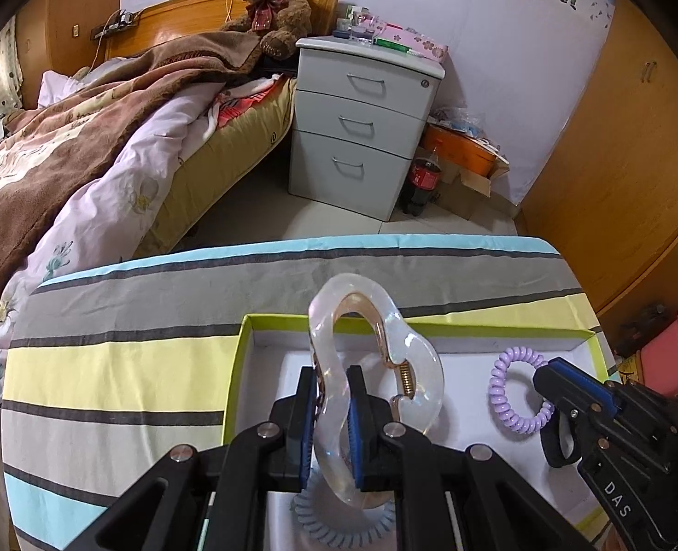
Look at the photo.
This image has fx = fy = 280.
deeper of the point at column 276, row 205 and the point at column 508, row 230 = the point at column 508, row 230
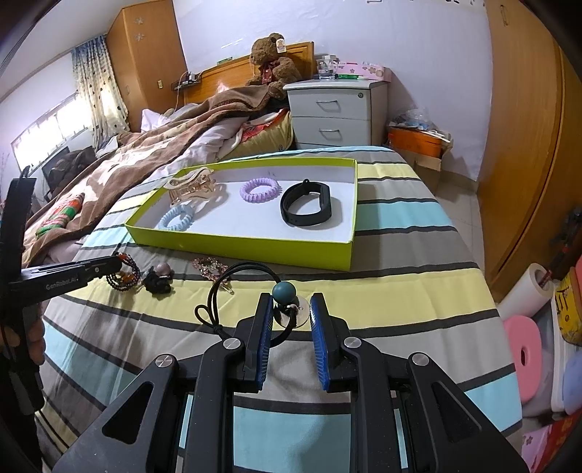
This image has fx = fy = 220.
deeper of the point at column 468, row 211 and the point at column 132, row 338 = the point at column 468, row 211
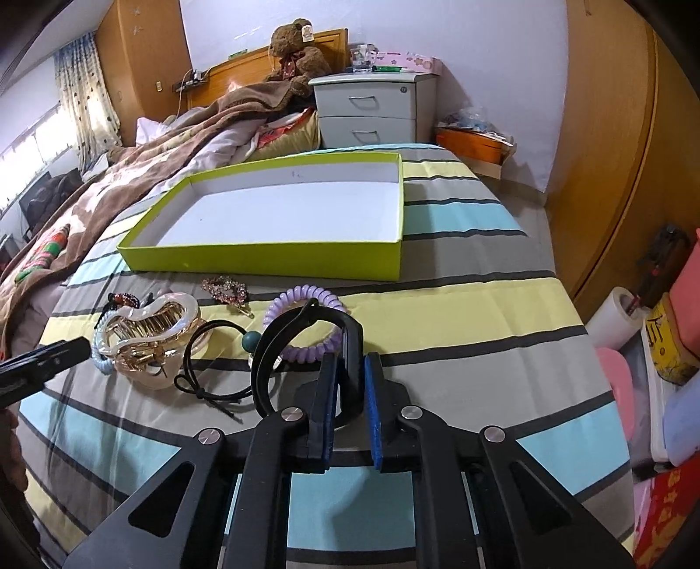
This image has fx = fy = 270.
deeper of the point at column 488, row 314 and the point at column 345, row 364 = the point at column 488, row 314
